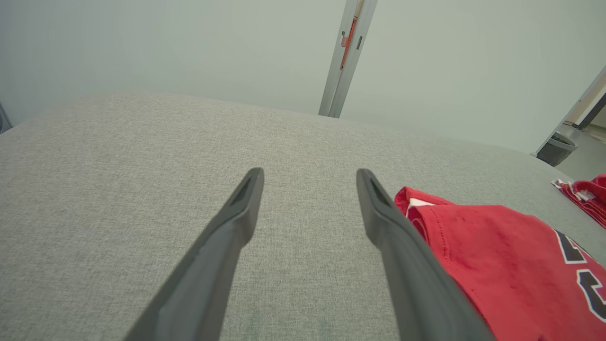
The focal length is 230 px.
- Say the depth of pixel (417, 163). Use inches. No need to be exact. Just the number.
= 14
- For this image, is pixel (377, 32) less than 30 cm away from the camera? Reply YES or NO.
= NO
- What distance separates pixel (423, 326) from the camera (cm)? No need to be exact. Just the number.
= 5
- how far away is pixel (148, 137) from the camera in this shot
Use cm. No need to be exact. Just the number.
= 29
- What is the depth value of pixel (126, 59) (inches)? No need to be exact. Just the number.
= 24
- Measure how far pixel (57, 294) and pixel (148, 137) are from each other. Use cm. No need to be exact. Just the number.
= 19
